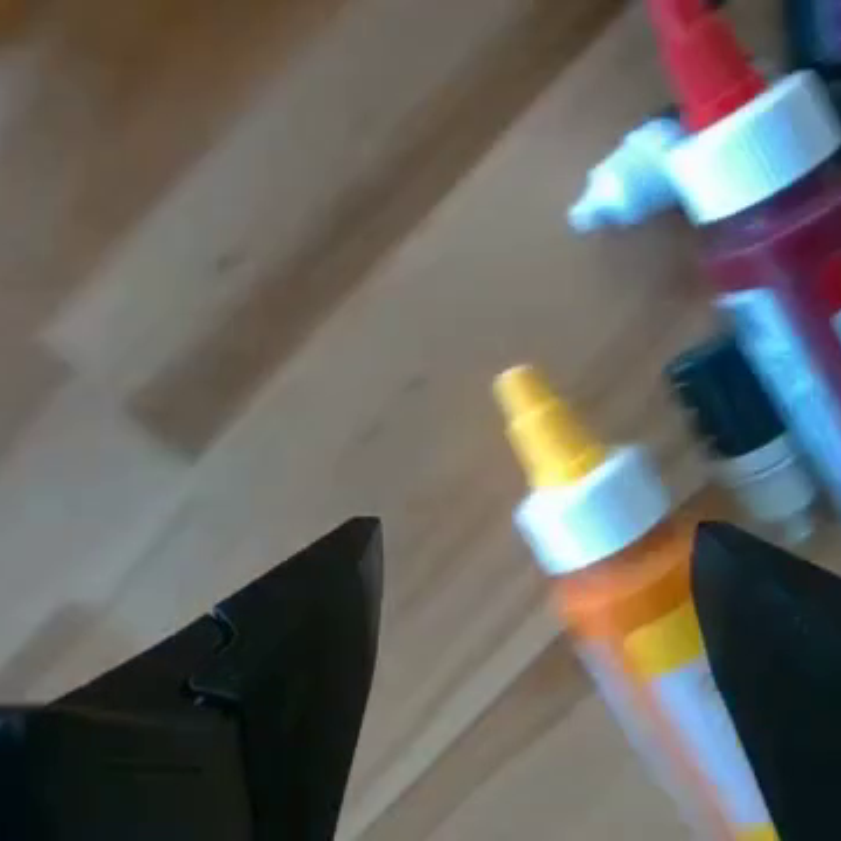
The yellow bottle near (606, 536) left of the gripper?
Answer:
no
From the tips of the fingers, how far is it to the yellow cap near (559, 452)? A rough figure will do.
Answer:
4 cm
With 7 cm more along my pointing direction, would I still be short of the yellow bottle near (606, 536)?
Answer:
no
